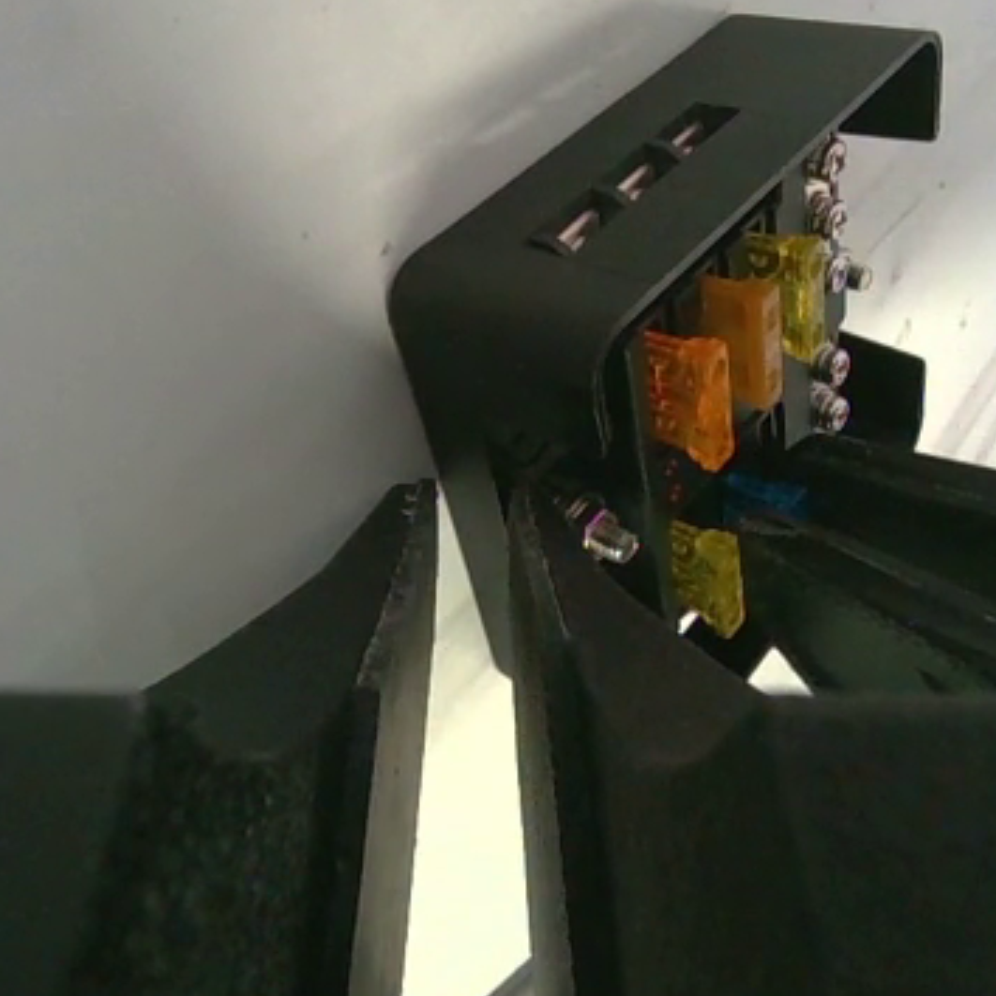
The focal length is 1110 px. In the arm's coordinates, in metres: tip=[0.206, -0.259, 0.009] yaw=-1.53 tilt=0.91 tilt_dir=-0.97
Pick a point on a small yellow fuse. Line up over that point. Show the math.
Small yellow fuse: pixel (704, 555)
Where the gripper would land: (404, 484)
Gap right in the picture ≈ 0.030 m
Gap up in the picture ≈ -0.014 m
Picture right, in the arm's axes = (cos(yaw), sin(yaw)) = (cos(-1.53), sin(-1.53)) = (0.041, -0.999)
Picture up, in the arm's axes = (-sin(yaw), cos(yaw)) = (0.999, 0.041)
Move = gap right · picture right + gap up · picture up = 0.030 · (0.041, -0.999) + (-0.014) · (0.999, 0.041) = (-0.013, -0.031) m
Target = tip + move = (0.206, -0.259) + (-0.013, -0.031) = (0.193, -0.290) m
Length of the move = √((-0.013)² + (-0.031)²) = 0.034 m
Lined up before the move (within 0.02 m)? 0.034 ≥ 0.02, so no
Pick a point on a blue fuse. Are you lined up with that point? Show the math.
Blue fuse: pixel (747, 496)
Where the gripper would land: (404, 484)
Gap right in the picture ≈ 0.044 m
Gap up in the picture ≈ -0.011 m
Picture right, in the arm's axes = (cos(yaw), sin(yaw)) = (cos(-1.53), sin(-1.53)) = (0.041, -0.999)
Picture up, in the arm's axes = (-sin(yaw), cos(yaw)) = (0.999, 0.041)
Move = gap right · picture right + gap up · picture up = 0.044 · (0.041, -0.999) + (-0.011) · (0.999, 0.041) = (-0.009, -0.044) m
Target = tip + move = (0.206, -0.259) + (-0.009, -0.044) = (0.197, -0.303) m
Length of the move = √((-0.009)² + (-0.044)²) = 0.045 m
Lined up (within 0.02 m)? 0.045 ≥ 0.02, so no
